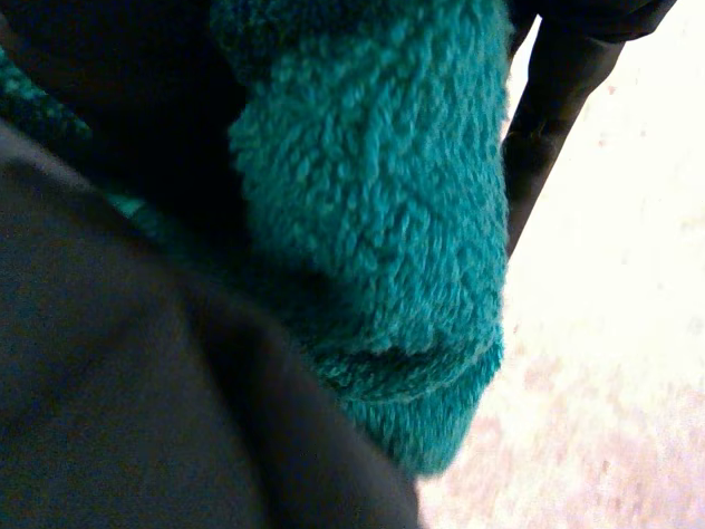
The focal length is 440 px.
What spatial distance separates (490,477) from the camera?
18.94 inches

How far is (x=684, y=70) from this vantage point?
0.55 metres

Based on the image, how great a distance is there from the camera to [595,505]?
1.566 ft

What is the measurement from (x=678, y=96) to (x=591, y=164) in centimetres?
14.7

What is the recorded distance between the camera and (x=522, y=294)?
20.07 inches

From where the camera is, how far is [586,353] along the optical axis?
50.0 cm

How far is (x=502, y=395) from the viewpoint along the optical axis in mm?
494

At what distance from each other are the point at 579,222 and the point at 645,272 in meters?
0.10

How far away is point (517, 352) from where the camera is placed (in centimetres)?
50.0

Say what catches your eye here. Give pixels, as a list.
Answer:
- green cloth (375, 198)

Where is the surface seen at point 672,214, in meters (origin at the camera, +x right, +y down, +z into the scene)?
(0.382, -0.059, 0.524)

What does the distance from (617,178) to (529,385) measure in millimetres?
273

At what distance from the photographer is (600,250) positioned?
517 mm

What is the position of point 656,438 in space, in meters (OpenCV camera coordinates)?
(0.337, 0.193, 0.487)

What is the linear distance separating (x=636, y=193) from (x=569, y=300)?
0.518ft
